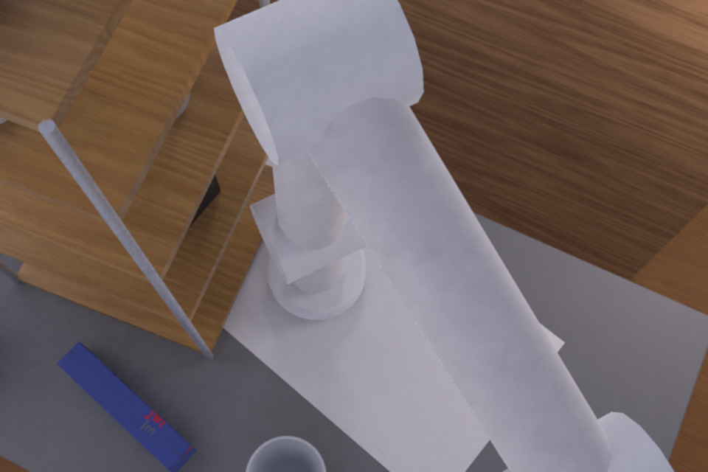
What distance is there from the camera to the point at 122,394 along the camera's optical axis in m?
1.007

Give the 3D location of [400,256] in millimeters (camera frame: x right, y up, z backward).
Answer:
(30, -13, -553)

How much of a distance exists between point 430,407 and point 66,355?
0.442m

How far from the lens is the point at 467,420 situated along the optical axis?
1042 millimetres

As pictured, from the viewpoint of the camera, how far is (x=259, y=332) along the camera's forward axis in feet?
3.540

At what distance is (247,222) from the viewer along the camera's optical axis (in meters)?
1.116

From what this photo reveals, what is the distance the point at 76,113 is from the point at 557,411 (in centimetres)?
42.1

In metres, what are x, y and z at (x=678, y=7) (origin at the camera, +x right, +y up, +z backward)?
(0.417, 0.294, -1.101)

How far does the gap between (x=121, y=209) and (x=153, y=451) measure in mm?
442

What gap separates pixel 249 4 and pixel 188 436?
2.847ft

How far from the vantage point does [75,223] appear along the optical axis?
792mm

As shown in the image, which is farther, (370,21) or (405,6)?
(405,6)

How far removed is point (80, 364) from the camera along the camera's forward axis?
101.9 centimetres

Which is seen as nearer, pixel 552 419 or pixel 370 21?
pixel 370 21

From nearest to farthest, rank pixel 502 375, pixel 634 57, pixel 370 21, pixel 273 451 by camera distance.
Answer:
pixel 370 21 < pixel 502 375 < pixel 273 451 < pixel 634 57

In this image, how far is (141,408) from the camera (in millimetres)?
1001

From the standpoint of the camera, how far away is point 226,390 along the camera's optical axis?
1054 millimetres

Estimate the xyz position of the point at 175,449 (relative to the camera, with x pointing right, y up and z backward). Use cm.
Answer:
(-20.6, -24.5, -98.5)

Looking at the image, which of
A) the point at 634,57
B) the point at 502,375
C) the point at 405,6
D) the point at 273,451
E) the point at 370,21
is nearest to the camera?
the point at 370,21

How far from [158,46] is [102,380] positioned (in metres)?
0.480

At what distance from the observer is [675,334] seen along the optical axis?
1.081m

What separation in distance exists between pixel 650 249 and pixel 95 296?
112.1 centimetres

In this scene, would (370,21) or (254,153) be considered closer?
(370,21)
